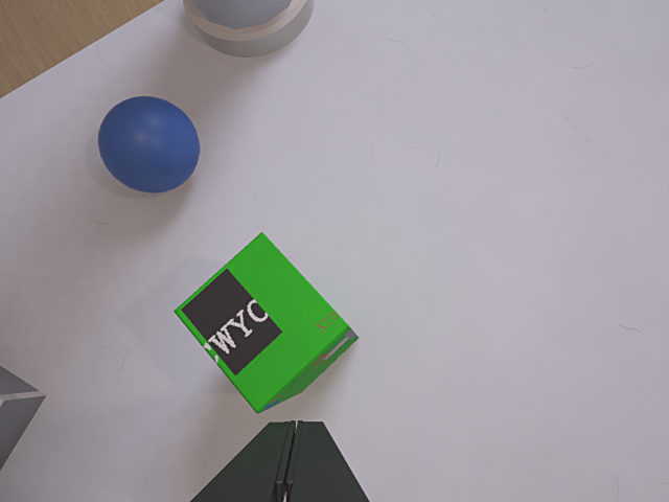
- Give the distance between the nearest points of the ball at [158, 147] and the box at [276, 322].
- approximately 9 cm
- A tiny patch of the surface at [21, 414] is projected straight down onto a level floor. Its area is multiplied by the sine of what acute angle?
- approximately 0 degrees
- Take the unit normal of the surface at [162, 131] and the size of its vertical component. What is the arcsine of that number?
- approximately 51 degrees
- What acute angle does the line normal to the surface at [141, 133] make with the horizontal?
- approximately 68 degrees
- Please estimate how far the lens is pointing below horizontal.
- approximately 76 degrees
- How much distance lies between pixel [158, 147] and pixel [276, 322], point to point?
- approximately 14 cm
